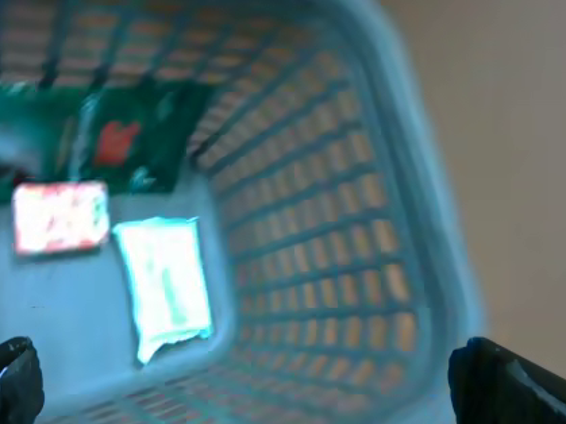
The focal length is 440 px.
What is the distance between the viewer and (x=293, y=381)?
332 millimetres

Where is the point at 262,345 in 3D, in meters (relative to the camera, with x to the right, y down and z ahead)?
(-0.020, 0.125, 0.412)

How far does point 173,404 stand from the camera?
1.063 feet

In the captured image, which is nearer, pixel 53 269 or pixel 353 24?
pixel 353 24

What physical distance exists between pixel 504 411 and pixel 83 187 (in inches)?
14.28

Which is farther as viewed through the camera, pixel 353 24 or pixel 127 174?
pixel 127 174

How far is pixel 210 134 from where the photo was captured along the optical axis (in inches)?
17.03

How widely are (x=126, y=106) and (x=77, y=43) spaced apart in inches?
2.76

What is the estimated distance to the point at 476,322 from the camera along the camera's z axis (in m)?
0.289

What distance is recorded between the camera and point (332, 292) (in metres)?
0.366

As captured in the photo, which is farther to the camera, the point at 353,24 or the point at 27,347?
the point at 353,24

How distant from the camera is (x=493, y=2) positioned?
0.520 metres

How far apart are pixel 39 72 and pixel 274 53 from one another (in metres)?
0.172

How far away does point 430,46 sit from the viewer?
58.9 cm

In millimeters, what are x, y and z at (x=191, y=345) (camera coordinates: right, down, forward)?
(-89, 129, 420)

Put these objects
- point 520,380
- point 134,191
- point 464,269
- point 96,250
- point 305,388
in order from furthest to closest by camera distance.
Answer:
point 134,191 → point 96,250 → point 305,388 → point 464,269 → point 520,380

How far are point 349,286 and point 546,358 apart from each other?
35.3 cm

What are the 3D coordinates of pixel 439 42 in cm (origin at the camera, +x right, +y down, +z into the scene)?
(20.2, -22.0, 57.8)

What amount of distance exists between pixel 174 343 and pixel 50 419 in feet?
0.390

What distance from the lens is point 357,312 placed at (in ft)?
1.136

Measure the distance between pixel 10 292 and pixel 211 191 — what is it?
0.700 ft

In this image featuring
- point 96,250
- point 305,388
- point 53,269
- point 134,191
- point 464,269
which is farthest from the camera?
point 134,191

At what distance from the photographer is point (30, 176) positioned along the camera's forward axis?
0.351 metres
